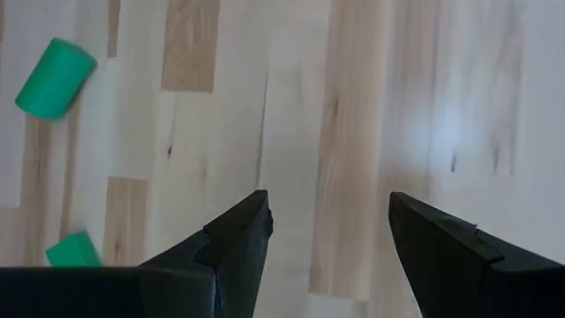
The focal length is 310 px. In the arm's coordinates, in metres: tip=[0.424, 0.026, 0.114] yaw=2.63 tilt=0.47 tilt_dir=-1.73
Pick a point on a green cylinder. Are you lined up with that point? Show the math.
Green cylinder: pixel (62, 70)
Where the gripper would land: (343, 190)
Offset right in the image ≈ -0.216 m
Offset up in the image ≈ 0.092 m
Image right, in the arm's axes = (cos(yaw), sin(yaw)) = (cos(2.63), sin(2.63)) = (-0.872, 0.490)
Image up, in the arm's axes = (-sin(yaw), cos(yaw)) = (-0.490, -0.872)
Move = offset right × image right + offset up × image up = -0.216 × (-0.872, 0.490) + 0.092 × (-0.490, -0.872) = (0.143, -0.186) m
Target = tip + move = (0.424, 0.026) + (0.143, -0.186) = (0.567, -0.160) m
Distance to move = √(0.143² + (-0.186)²) = 0.235 m
Lined up (within 0.02 m)? 0.235 ≥ 0.02, so no
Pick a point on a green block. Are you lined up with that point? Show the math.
Green block: pixel (73, 253)
Where the gripper would land: (343, 190)
Offset right in the image ≈ -0.216 m
Offset up in the image ≈ -0.052 m
Image right, in the arm's axes = (cos(yaw), sin(yaw)) = (cos(2.63), sin(2.63)) = (-0.872, 0.490)
Image up, in the arm's axes = (-sin(yaw), cos(yaw)) = (-0.490, -0.872)
Move = offset right × image right + offset up × image up = -0.216 × (-0.872, 0.490) + (-0.052) × (-0.490, -0.872) = (0.214, -0.060) m
Target = tip + move = (0.424, 0.026) + (0.214, -0.060) = (0.638, -0.034) m
Distance to move = √(0.214² + (-0.060)²) = 0.222 m
Lined up (within 0.02 m)? 0.222 ≥ 0.02, so no
